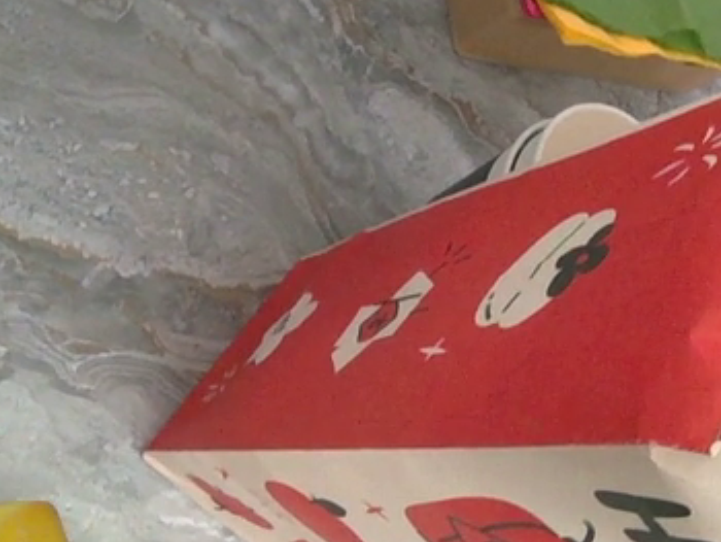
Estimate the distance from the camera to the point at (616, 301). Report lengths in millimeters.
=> The distance from the camera to the point at (616, 301) comes out to 143 millimeters.
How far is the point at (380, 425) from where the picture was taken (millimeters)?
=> The camera depth at the point at (380, 425) is 188 millimeters.
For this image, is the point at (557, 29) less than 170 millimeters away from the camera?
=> No.
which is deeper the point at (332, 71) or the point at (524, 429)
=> Out of the point at (332, 71) and the point at (524, 429), the one further from the camera is the point at (332, 71).
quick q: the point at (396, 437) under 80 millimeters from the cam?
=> No.
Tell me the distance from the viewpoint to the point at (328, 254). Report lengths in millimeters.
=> The point at (328, 254) has a depth from the camera of 341 millimeters.
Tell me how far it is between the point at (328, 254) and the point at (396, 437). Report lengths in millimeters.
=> In the real scene, the point at (328, 254) and the point at (396, 437) are separated by 171 millimeters, point to point.
